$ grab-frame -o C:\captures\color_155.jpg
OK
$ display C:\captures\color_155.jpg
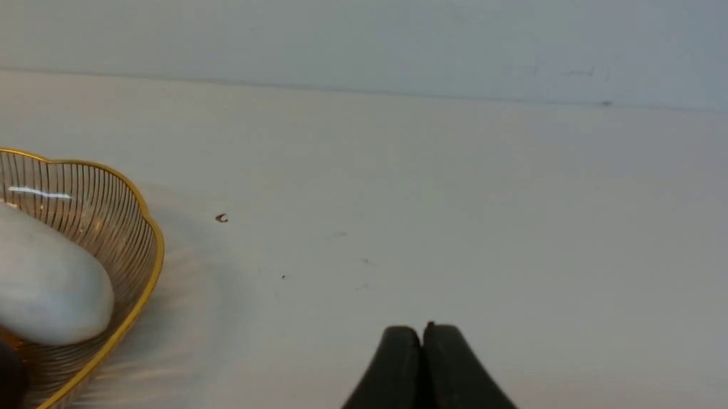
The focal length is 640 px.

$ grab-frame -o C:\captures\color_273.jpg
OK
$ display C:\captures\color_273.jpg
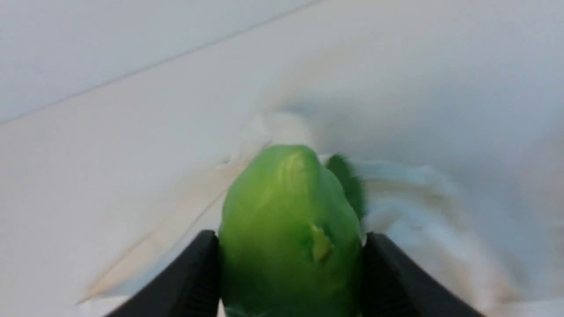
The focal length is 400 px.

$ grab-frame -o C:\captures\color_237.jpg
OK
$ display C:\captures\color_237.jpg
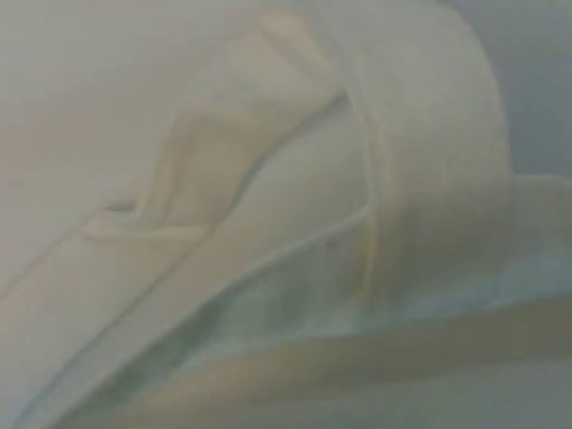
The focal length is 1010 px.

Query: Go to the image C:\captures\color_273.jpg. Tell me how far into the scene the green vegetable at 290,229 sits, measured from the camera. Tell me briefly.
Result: Depth: 9.5 centimetres.
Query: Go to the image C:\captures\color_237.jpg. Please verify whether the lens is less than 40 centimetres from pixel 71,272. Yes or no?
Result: Yes.
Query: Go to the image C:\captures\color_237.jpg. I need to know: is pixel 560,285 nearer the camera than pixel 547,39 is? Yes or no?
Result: Yes.
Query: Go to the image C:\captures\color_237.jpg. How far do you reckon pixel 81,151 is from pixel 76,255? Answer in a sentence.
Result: The distance is about 4.0 centimetres.
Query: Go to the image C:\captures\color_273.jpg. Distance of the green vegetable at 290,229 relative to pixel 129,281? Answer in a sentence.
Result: It's about 31.2 centimetres.
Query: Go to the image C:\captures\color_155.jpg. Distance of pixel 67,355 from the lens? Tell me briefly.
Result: Estimated at 32.9 centimetres.
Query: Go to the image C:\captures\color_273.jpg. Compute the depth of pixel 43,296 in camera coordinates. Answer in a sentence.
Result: It's roughly 37.2 centimetres from the lens.
